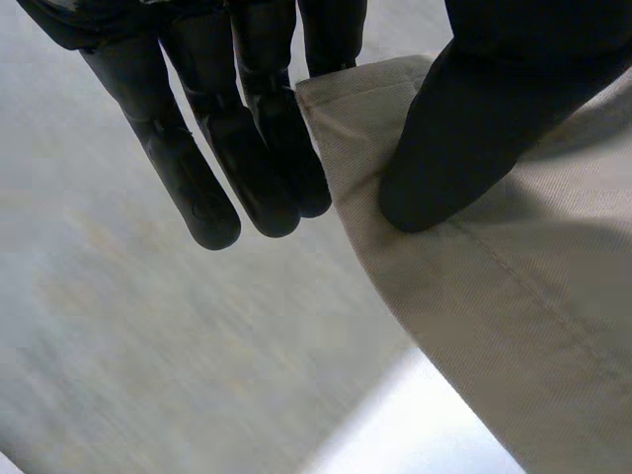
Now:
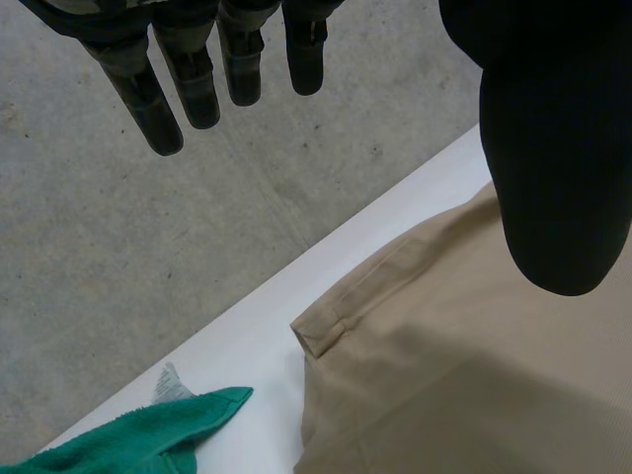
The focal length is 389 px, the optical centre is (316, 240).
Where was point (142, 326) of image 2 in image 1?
[296, 418]
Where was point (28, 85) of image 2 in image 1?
[160, 197]
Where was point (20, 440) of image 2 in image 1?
out of view
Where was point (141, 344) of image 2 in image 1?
[298, 437]
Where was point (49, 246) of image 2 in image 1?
[198, 349]
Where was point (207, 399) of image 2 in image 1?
out of view
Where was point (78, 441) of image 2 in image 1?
out of view
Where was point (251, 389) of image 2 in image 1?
out of view
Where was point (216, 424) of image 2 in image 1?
out of view
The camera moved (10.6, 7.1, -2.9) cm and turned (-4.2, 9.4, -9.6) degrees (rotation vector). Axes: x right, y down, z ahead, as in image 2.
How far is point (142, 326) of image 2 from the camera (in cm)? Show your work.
Match in image 1: (296, 418)
Lens distortion: small
With the camera's turn undone = (296, 418) rotated by (4.2, -9.4, 9.6) degrees = (205, 378)
Shift in x = 205 - 142 = 63 px
Pixels from centre = 205 - 316 = -111 px
Depth = (focal length · move right - pixels from centre · move ahead) / shift = (389 · 10.6 - (-111) · (-2.9)) / 63 = (4123.4 - 321.9) / 63 = 3801.5 / 63 = 60.3 cm
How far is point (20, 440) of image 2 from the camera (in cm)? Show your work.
Match in image 1: out of view, so can't triangulate
Depth ≈ 55.2 cm
